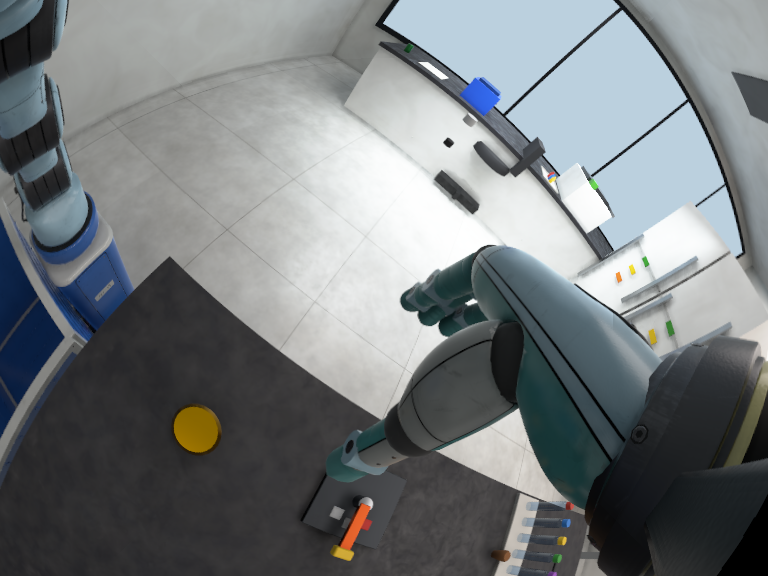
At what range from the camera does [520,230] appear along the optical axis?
8.718 feet

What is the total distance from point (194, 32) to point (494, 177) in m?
2.79

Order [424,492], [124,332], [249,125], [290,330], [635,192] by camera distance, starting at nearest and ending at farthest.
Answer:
1. [124,332]
2. [424,492]
3. [290,330]
4. [249,125]
5. [635,192]

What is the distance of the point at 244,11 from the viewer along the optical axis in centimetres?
139.1

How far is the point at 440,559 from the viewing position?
0.44 m

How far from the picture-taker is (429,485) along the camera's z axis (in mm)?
522

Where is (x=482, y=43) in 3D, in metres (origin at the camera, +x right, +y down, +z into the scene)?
(1.107, -2.749, 2.350)

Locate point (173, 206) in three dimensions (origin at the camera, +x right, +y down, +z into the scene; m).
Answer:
(-1.097, -0.425, 1.211)

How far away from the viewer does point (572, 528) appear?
2.183 ft

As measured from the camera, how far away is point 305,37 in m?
2.32

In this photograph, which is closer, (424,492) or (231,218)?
(424,492)

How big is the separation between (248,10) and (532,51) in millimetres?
2859

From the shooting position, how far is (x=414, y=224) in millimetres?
2161

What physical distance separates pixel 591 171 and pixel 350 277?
3.31m

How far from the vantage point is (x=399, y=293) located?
5.806 ft

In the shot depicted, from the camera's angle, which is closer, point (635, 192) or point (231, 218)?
point (231, 218)

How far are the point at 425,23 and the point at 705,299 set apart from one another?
3821mm

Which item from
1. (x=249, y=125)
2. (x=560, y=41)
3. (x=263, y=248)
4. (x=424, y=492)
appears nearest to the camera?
(x=424, y=492)

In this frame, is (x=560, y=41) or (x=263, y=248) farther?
(x=560, y=41)

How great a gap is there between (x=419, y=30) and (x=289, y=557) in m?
4.13

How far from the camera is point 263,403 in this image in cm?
44.3

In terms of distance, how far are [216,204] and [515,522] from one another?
1848mm

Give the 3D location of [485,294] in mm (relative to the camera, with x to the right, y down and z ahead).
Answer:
(40, 3, 111)
